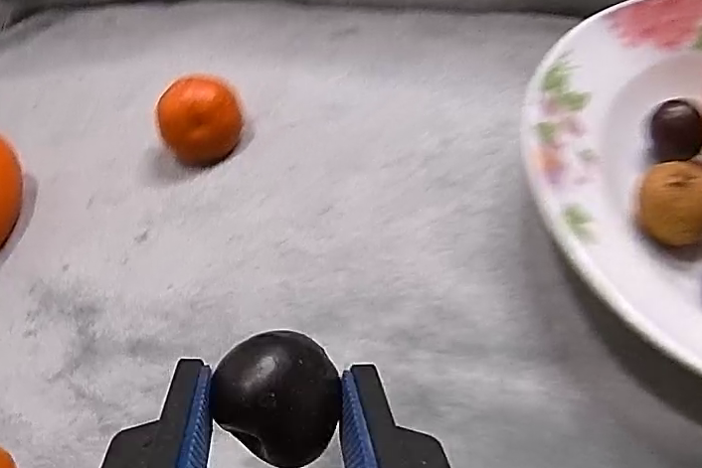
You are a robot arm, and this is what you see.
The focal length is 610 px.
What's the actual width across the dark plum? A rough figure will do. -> 3 centimeters
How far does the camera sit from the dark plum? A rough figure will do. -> 11 centimeters
